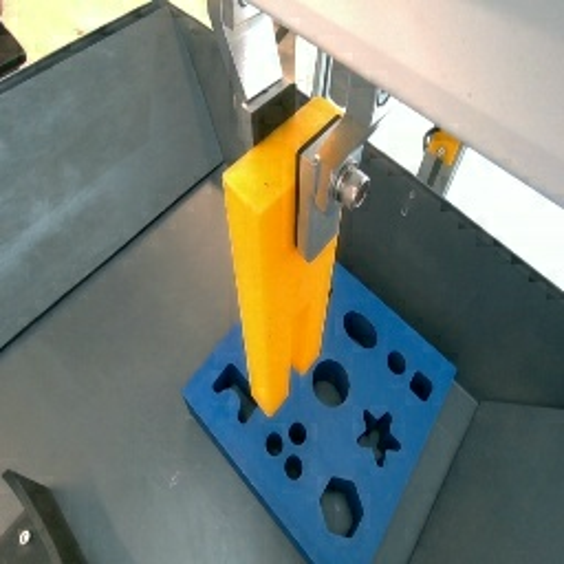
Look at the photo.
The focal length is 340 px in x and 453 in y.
Verify: pixel (49, 177) has smaller depth from the camera than pixel (91, 487). (Y/N)
N.
Verify: pixel (64, 391) has smaller depth from the camera than pixel (316, 335). (Y/N)
N.
Verify: pixel (342, 232) has smaller depth from the camera than pixel (380, 470). (Y/N)
N.
How far away from the viewer does pixel (139, 452) sit?
403 millimetres.
What's the distance between pixel (380, 470) and pixel (316, 335)?
187 millimetres.
Can you measure pixel (64, 391) to pixel (49, 177)?
220 millimetres.
